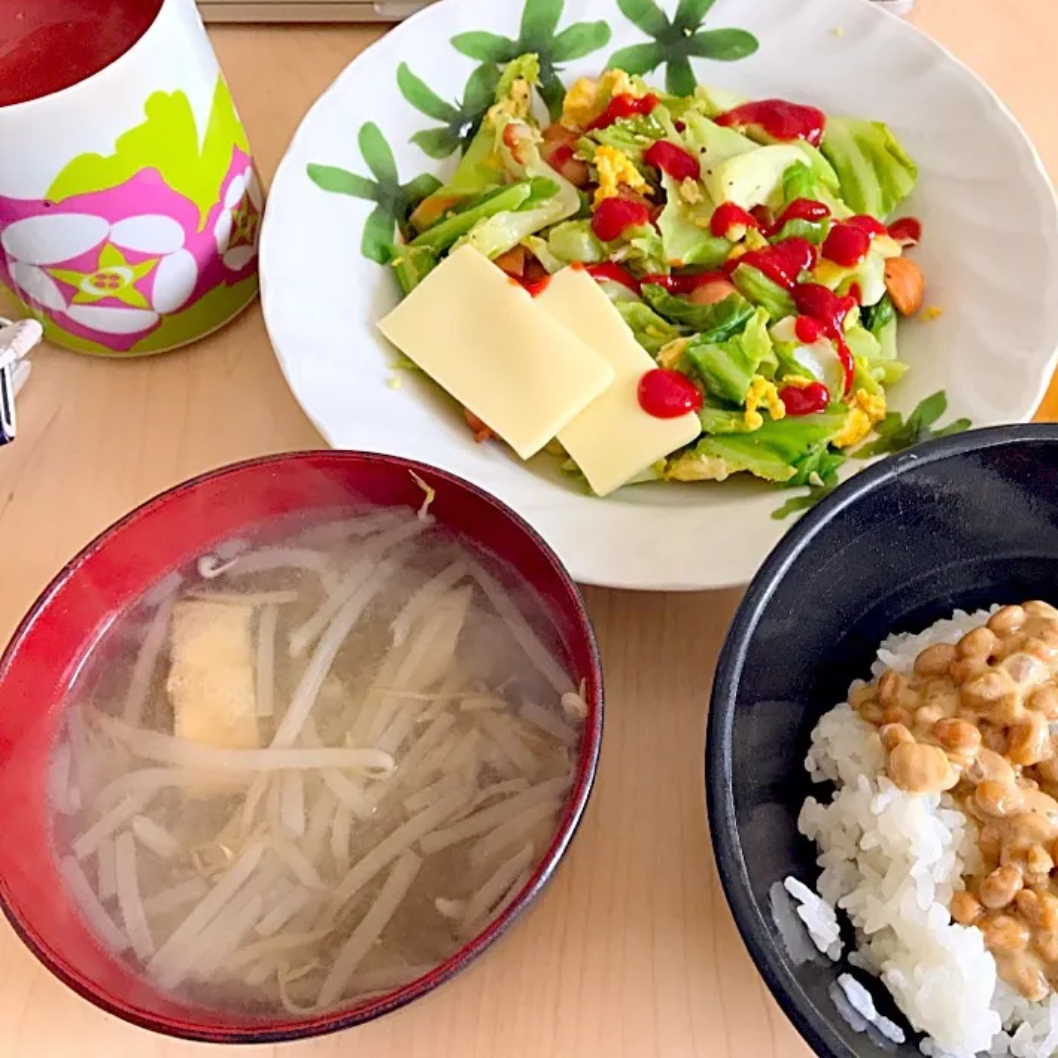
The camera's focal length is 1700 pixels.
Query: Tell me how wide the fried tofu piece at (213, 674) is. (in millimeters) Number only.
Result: 17
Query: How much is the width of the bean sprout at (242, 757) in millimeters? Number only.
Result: 4
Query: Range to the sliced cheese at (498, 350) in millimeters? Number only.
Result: 388
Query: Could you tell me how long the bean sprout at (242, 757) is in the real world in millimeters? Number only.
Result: 58
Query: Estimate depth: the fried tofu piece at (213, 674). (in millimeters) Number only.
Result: 339
